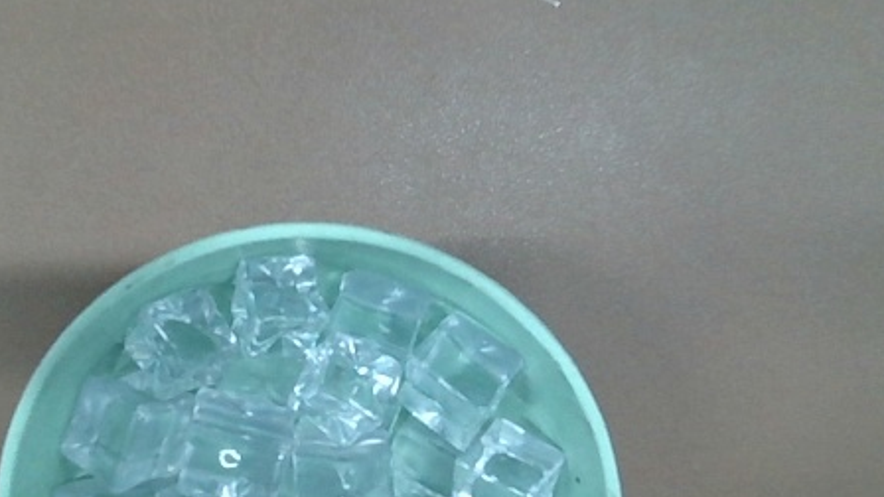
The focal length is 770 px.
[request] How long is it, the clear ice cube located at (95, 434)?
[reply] It's 2.2 cm long.
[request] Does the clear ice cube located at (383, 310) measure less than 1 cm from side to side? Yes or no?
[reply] no
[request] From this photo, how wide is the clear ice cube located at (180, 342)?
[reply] I'd say 2.2 cm.
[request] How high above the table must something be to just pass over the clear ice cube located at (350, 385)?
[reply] It reaches 2.9 cm.
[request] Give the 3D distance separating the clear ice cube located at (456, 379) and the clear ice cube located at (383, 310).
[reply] About 2.4 cm.
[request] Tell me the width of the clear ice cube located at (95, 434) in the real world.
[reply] 1.3 cm wide.
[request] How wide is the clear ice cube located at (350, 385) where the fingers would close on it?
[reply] About 2.4 cm.
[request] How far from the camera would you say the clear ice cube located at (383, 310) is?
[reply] Its depth is about 18.0 cm.
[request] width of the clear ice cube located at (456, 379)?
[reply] It's about 2.3 cm across.
